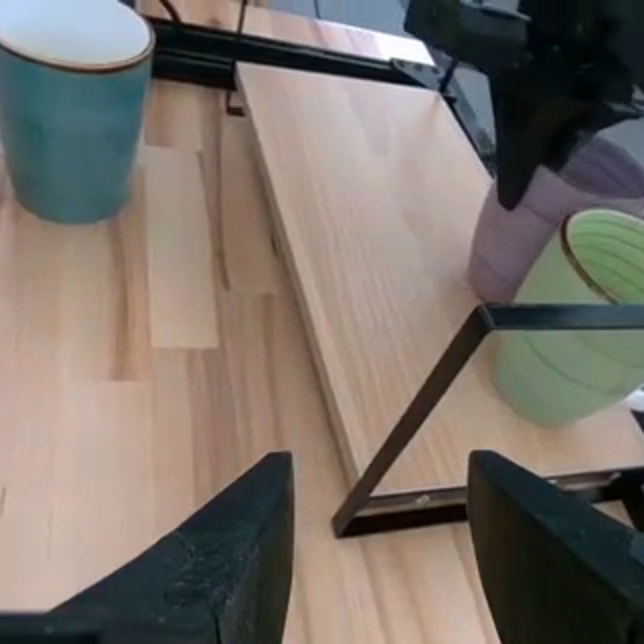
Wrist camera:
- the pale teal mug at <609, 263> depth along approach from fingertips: 25.4 cm.
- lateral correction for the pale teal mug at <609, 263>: Right.
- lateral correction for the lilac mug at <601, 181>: Right.
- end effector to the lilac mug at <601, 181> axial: 30.7 cm.
